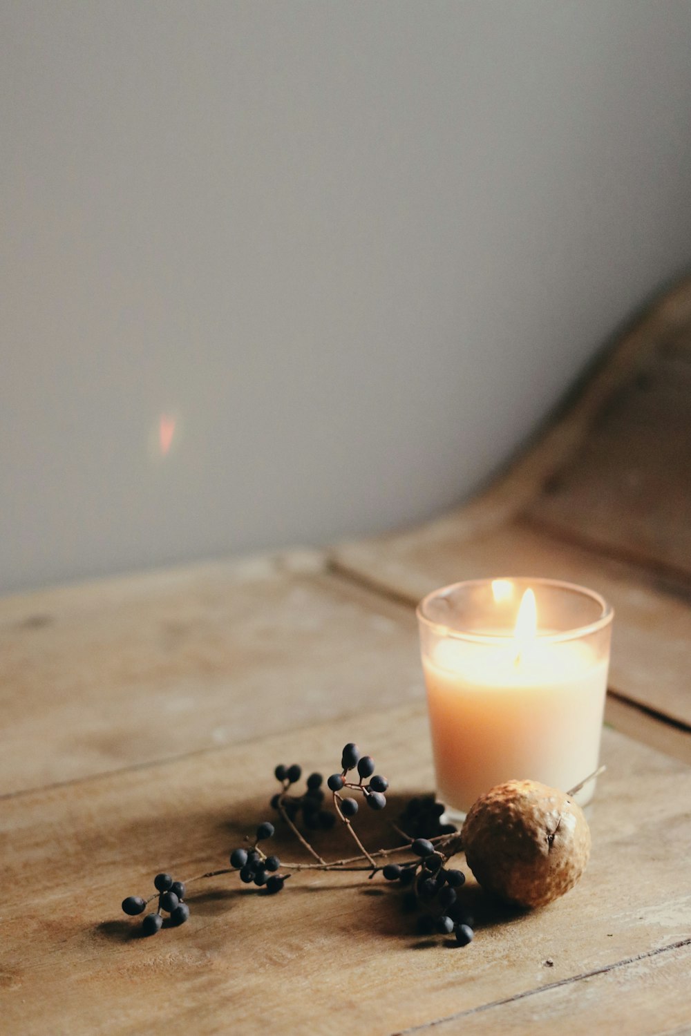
Input: From this photo, how wide is the beige textured nut? Reply in plain English.
Output: I'd put it at 4 centimeters.
Input: With the gripper opened to 2.8 centimeters, will the clear glass candle holder at (515, 684) fit between the fingers? Reply YES or NO.
Output: NO.
Input: Depth estimate for the thin twig at (351, 829), please. Reply in plain English.
Output: Close to 55 centimeters.
Input: Range to the cluster of black berries at (432, 892)? Reply in plain English.
Output: Somewhere near 52 centimeters.
